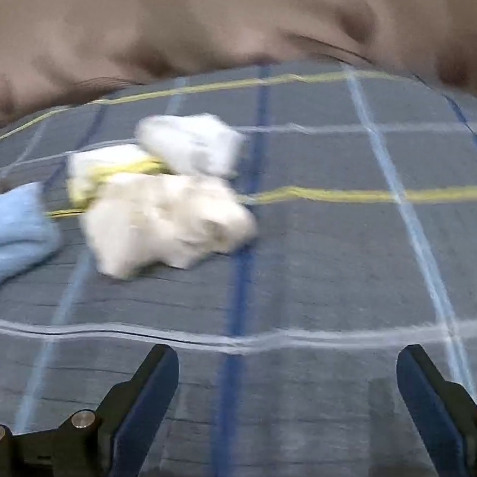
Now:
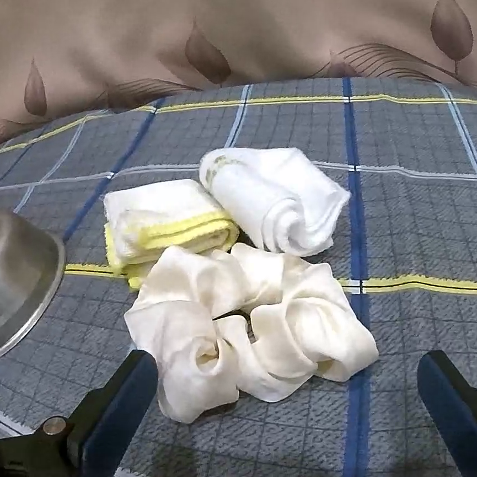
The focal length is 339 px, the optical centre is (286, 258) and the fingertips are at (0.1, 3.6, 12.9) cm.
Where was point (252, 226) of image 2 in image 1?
[174, 162]
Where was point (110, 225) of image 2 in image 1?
[72, 177]
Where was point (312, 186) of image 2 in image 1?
[218, 134]
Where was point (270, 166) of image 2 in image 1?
[189, 124]
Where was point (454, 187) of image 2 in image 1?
[341, 135]
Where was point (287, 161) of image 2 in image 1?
[199, 119]
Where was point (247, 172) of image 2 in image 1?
[171, 128]
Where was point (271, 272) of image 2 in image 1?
[183, 184]
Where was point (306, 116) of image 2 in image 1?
[227, 96]
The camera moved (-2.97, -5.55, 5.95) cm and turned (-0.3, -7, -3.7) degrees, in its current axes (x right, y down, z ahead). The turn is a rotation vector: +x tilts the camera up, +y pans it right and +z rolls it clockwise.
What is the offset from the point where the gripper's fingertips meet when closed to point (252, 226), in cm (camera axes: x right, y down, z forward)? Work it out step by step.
Same point in image 1: (174, 162)
Lens distortion: too large to triangulate
Depth by eye ≈ 15.8 cm
Right of the camera = (x - centre x) * depth / focal length = (252 - 286) * 15.8 / 339 = -1.6 cm
Down from the camera = (y - centre y) * depth / focal length = (226 - 258) * 15.8 / 339 = -1.5 cm
From the fingertips = (right, down, depth) - fingertips = (-1.6, -1.5, 15.8) - (0.1, 3.6, 12.9) = (-1.7, -5.1, 2.9) cm
Between the fingers? no
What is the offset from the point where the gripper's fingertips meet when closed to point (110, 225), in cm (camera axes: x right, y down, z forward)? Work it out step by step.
Same point in image 1: (72, 177)
Lens distortion: too large to triangulate
Depth by eye ≈ 17.7 cm
Right of the camera ≈ -10.2 cm
Down from the camera ≈ -1.9 cm
From the fingertips = (right, down, depth) - fingertips = (-10.2, -1.9, 17.7) - (0.1, 3.6, 12.9) = (-10.3, -5.5, 4.8) cm
Between the fingers? no
